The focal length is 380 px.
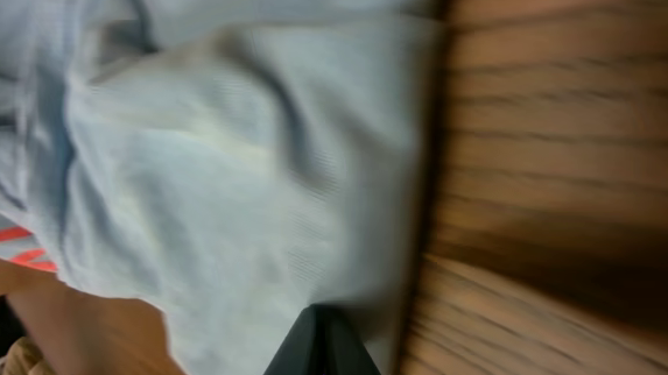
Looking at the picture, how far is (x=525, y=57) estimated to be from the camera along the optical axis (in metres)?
0.08

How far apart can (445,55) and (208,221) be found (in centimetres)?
10.2

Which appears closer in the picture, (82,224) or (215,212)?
(215,212)

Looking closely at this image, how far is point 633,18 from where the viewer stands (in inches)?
2.82

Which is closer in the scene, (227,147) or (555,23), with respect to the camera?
(555,23)

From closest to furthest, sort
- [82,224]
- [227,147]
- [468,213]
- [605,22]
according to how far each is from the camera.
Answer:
[605,22], [468,213], [227,147], [82,224]

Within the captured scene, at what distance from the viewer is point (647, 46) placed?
0.07 metres

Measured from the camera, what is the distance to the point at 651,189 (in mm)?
76

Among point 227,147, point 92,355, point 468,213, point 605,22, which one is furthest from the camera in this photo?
point 92,355

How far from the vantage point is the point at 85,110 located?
161 mm

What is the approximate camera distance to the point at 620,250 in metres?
0.08

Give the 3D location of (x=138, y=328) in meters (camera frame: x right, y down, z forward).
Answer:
(-0.149, 0.108, 0.280)

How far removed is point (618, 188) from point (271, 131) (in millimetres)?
86

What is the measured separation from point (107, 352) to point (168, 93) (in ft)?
1.08

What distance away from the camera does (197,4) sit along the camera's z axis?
0.14 meters

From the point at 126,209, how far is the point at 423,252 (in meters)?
0.13

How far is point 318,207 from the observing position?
0.361 feet

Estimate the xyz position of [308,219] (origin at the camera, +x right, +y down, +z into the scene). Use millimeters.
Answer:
(-8, 10, 113)

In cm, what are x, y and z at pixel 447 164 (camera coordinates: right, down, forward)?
(3.0, -0.6, 10.0)

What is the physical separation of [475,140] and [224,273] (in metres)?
0.10

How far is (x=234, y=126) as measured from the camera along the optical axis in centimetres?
11.9

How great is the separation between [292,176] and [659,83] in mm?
85

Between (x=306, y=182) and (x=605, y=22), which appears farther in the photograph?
(x=306, y=182)
